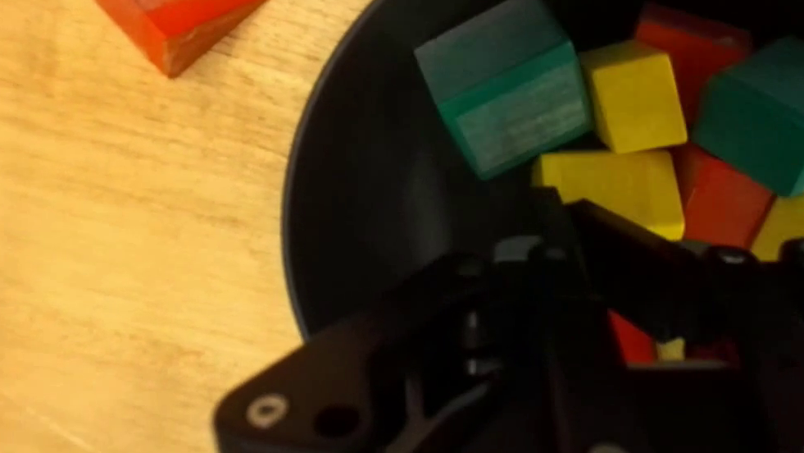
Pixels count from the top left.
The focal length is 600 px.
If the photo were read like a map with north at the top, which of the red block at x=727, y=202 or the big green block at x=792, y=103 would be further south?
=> the red block
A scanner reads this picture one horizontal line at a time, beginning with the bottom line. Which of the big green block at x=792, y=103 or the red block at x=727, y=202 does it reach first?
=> the red block
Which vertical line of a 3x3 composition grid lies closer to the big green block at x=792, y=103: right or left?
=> right
